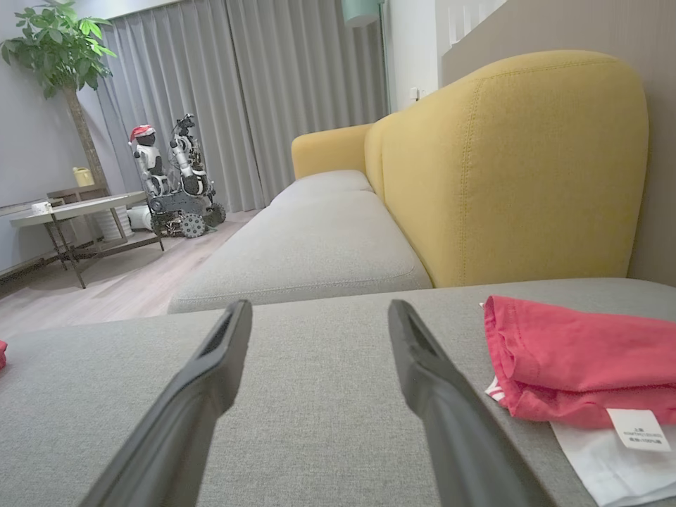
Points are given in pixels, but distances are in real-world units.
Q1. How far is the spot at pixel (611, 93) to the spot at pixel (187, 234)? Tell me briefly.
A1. About 2.87 m.

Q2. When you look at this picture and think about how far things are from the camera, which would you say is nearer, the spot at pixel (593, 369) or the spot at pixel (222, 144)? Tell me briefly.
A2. The spot at pixel (593, 369) is closer to the camera.

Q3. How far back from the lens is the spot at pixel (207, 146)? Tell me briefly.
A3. 3.71 m, roughly.

